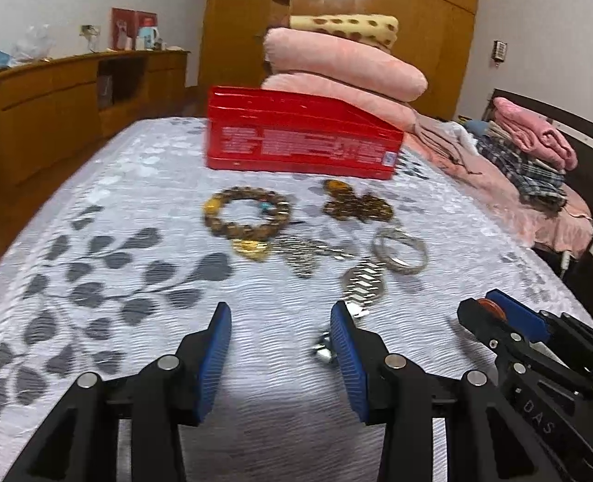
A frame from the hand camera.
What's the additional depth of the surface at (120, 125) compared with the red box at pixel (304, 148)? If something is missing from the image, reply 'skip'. 1.329 m
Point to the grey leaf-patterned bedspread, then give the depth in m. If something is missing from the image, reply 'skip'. (96, 290), 0.132 m
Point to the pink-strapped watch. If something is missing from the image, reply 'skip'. skip
